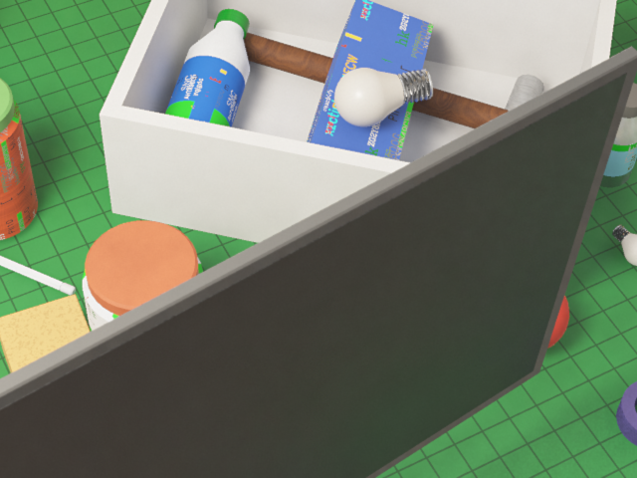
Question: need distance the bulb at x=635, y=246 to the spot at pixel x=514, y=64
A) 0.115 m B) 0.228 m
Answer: B

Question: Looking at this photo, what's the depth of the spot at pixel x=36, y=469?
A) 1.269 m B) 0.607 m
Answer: B

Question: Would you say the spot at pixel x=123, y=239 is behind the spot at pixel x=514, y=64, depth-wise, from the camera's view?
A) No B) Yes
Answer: A

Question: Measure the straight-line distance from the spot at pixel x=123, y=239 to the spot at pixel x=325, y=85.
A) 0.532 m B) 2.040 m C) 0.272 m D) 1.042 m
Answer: C

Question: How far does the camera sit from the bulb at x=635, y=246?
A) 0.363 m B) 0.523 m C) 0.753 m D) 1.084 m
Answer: D

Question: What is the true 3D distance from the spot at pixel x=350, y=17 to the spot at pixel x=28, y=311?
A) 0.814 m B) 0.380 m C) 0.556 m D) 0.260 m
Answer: B

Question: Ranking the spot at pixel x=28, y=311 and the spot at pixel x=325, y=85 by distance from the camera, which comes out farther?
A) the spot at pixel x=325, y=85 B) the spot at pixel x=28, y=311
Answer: A

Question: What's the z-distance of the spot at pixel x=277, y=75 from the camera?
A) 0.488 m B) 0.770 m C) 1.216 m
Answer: C

